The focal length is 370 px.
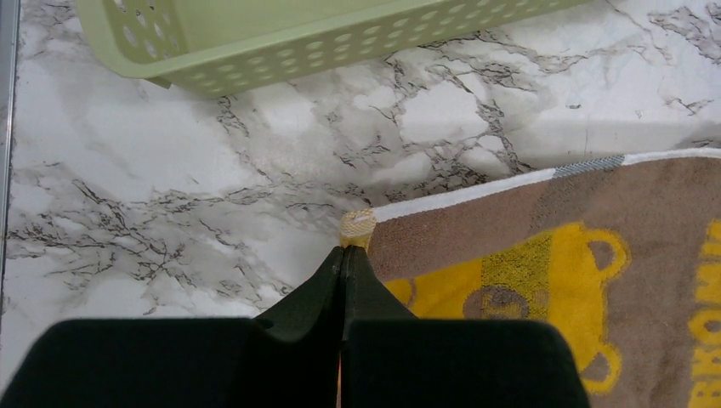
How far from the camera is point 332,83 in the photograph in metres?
0.23

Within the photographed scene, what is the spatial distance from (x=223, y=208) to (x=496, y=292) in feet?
0.61

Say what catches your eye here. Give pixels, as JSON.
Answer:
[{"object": "green basket", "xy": [281, 47]}]

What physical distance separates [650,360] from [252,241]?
286 millimetres

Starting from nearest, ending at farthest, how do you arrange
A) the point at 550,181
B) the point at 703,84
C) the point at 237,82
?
the point at 237,82
the point at 550,181
the point at 703,84

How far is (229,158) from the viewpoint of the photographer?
0.768ft

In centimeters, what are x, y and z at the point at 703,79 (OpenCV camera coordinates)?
(23.3, -8.9, 25.1)

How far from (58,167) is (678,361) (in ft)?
1.42

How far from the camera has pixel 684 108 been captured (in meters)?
0.25

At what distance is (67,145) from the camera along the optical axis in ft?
0.74

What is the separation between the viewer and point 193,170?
233mm

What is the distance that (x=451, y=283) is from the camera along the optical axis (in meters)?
0.24

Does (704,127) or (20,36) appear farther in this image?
(704,127)

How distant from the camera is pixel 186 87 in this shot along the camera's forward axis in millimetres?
191

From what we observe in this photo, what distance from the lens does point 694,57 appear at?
0.819 ft

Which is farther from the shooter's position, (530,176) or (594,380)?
(594,380)

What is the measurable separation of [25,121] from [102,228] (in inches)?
3.09

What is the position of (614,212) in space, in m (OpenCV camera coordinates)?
(0.168, 0.003, 0.245)
